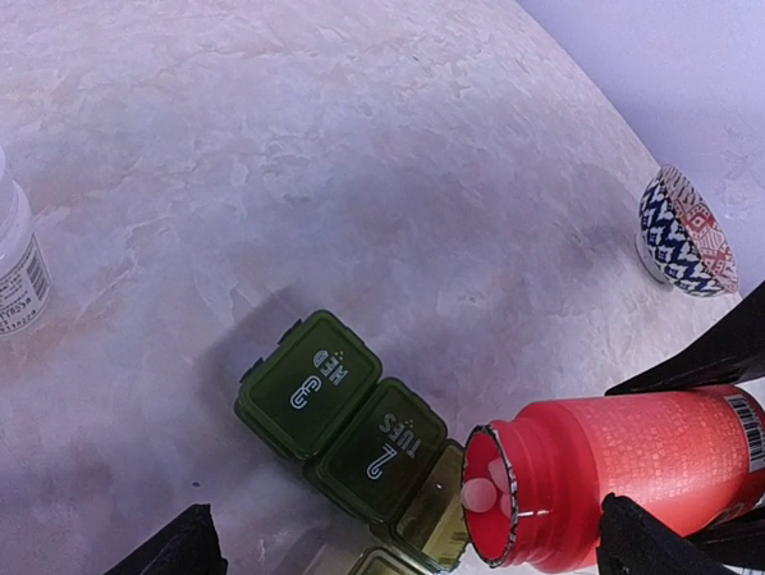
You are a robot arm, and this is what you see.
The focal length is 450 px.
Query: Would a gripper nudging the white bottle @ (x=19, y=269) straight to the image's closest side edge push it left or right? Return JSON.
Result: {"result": "left"}
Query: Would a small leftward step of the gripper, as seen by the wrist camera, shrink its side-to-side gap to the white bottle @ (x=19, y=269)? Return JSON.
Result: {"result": "yes"}
